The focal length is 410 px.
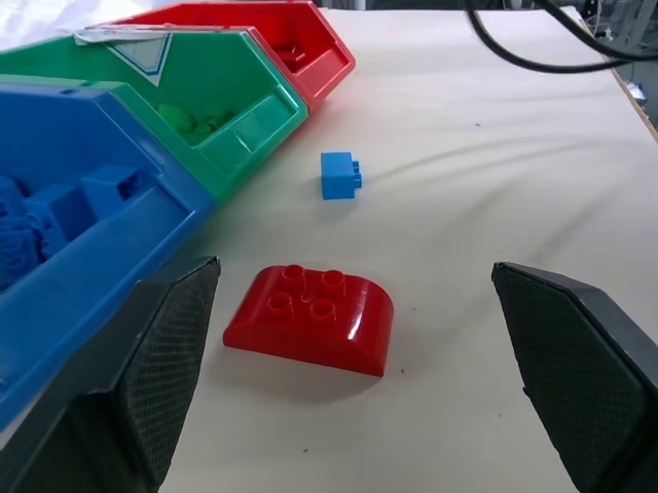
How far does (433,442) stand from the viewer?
0.12 metres

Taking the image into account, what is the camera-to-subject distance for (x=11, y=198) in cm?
18.9

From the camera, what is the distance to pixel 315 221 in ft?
0.71

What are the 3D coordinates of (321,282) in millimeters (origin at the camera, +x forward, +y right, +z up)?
(148, -3, -13)

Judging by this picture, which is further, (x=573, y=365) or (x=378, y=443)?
(x=378, y=443)

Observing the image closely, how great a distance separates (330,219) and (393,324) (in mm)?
79

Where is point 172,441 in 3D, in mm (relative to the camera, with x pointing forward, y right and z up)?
(72, -28, -35)

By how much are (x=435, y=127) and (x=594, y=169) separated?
4.29 inches

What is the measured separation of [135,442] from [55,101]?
0.522 ft

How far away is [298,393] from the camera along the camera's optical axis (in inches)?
5.43

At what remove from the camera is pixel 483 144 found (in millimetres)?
274

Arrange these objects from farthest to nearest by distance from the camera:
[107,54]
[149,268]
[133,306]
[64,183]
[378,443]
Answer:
[107,54]
[64,183]
[149,268]
[378,443]
[133,306]

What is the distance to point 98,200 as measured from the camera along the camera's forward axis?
168 mm

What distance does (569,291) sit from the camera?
77mm

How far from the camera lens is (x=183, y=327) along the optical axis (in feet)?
0.26

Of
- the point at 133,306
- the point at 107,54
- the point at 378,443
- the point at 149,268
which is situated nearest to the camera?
the point at 133,306

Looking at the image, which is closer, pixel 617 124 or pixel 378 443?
pixel 378 443

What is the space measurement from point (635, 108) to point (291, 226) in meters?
0.28

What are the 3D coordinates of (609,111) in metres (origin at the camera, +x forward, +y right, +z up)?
(0.302, 0.212, 0.104)

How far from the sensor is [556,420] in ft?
0.25

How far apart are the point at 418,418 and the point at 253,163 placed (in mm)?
150

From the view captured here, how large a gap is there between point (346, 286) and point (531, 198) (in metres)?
0.13

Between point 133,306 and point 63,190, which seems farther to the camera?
point 63,190
